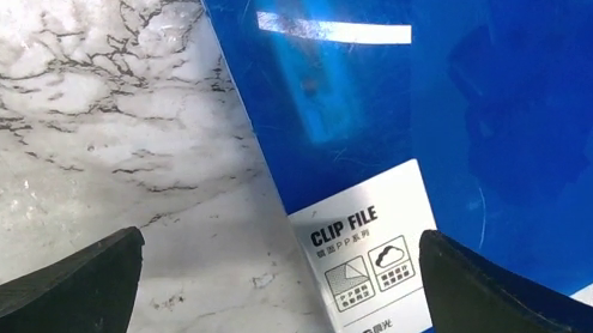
Hey, is the white label within 2 centimetres of your fingertips right now? (Y/N) N
